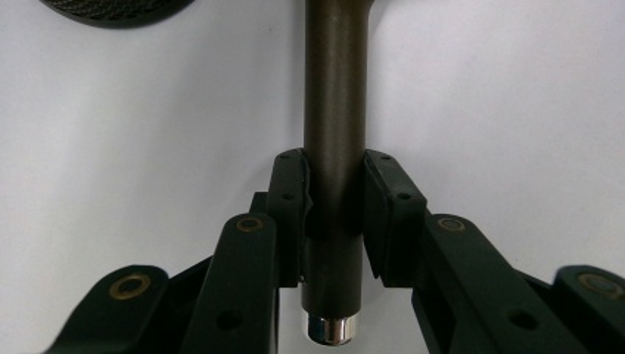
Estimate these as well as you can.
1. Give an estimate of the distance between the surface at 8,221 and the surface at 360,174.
Roughly 13.4 centimetres.
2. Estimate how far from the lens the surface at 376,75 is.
The camera is 10.6 centimetres from the surface at 376,75.
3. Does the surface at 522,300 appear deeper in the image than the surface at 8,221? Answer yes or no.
no
